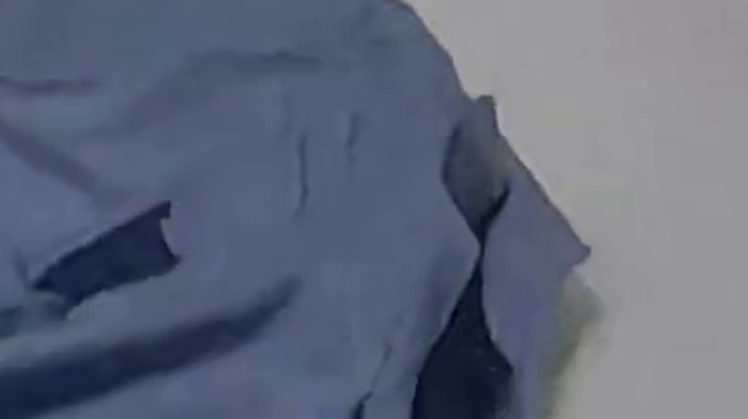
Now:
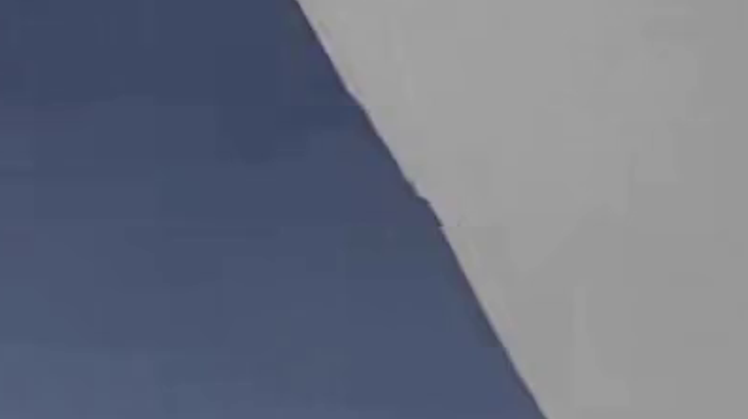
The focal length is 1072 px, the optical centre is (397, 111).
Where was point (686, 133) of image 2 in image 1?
[485, 55]
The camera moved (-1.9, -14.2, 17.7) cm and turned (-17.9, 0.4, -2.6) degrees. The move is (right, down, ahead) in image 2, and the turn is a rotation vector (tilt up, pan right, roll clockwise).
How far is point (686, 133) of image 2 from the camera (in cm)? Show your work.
Match in image 1: (485, 55)
Lens distortion: small
With the camera's turn undone = (485, 55) rotated by (17.9, -0.4, 2.6) degrees = (494, -294)
Parallax in y = -294 - 133 = -427 px
Pixels from centre = -294 - 111 = -405 px
Depth = (focal length · move down - pixels from centre · move ahead) / parallax = (1072 · (-14.2) - (-405) · 17.7) / (-427) = (-15222.4 - (-7168.5)) / (-427) = -8053.9 / (-427) = 18.9 cm
